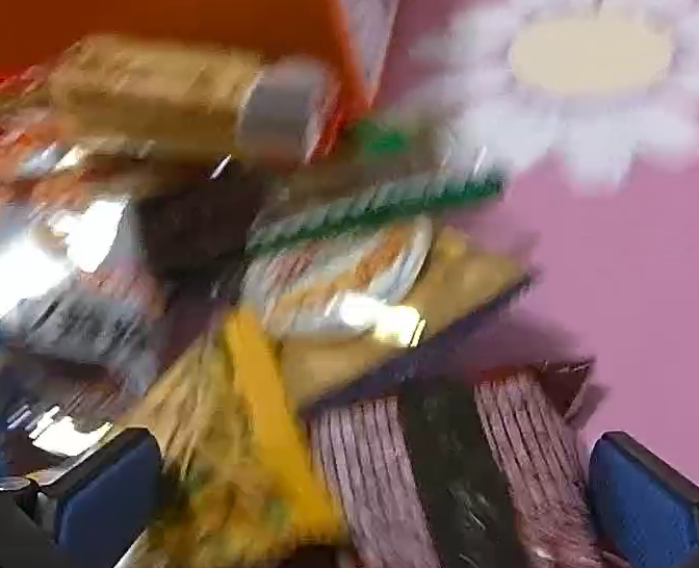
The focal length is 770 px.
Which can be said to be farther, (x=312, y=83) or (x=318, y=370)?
(x=312, y=83)

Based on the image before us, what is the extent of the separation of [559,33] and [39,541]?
26.0 centimetres

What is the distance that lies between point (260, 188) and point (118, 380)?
62 millimetres

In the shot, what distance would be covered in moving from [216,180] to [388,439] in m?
0.098

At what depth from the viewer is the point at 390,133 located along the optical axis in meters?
0.203

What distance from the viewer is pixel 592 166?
0.225 m

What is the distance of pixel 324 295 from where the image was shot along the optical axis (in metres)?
0.183

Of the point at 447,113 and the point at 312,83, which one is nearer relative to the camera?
the point at 312,83

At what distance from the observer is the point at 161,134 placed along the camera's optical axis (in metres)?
0.197

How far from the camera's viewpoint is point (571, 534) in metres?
0.116

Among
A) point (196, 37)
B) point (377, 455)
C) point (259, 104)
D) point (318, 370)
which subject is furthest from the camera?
point (196, 37)

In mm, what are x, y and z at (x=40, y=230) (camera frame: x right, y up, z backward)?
(-82, 14, -195)

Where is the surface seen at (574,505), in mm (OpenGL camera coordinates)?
(36, -36, -119)

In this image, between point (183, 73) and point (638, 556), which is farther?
point (183, 73)

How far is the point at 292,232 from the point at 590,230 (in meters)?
0.082

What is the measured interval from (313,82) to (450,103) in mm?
82

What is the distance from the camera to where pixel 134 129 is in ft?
0.650

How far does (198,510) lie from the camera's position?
129mm

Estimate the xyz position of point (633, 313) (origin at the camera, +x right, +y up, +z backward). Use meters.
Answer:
(0.072, -0.008, -0.187)

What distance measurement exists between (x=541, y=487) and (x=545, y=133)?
0.484ft

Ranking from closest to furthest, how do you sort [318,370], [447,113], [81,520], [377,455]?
1. [81,520]
2. [377,455]
3. [318,370]
4. [447,113]

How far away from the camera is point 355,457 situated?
5.13 inches

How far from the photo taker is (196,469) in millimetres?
135
